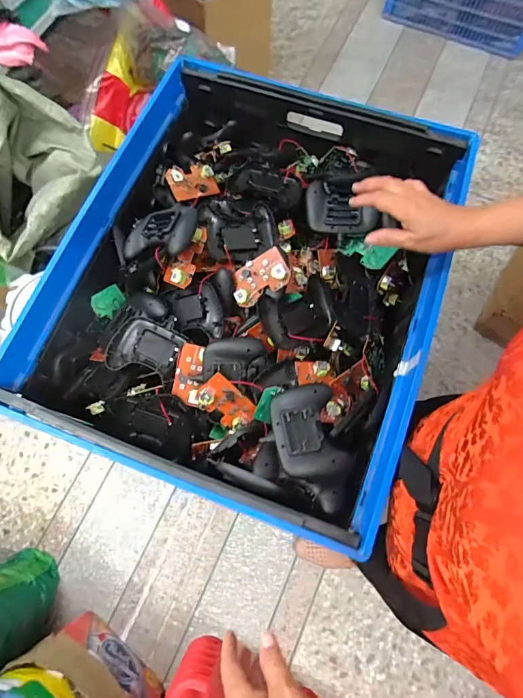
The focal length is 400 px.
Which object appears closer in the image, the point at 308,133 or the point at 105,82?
the point at 308,133

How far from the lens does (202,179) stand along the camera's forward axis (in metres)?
0.716

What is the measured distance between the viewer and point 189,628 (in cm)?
116.0

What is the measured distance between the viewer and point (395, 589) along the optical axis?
1.537 feet

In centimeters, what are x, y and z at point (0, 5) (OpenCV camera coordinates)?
(-55.7, -73.1, 85.0)

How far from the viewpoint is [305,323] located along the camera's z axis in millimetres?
613

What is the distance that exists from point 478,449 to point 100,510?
4.143 ft

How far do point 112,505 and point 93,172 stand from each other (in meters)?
0.970

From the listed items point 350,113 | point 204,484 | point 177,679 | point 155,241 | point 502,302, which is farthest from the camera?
point 502,302

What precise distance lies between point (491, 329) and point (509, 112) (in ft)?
3.968

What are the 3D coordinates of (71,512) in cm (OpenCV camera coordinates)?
(-59.7, 51.3, 124.3)

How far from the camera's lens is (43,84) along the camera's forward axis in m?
1.691

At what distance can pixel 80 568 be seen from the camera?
3.897 ft

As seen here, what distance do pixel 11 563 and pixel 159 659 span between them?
0.509m

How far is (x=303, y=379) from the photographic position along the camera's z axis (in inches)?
22.48

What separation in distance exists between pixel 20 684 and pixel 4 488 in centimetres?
61.9

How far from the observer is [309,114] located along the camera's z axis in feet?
2.292

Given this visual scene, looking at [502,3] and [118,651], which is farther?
[502,3]

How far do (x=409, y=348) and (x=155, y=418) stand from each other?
379mm

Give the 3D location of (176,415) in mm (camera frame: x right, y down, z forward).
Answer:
(-119, 93, 560)

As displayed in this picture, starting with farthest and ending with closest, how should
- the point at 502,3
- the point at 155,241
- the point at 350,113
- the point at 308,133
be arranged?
the point at 502,3, the point at 308,133, the point at 350,113, the point at 155,241

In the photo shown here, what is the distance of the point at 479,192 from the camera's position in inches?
68.67

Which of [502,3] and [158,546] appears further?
[502,3]
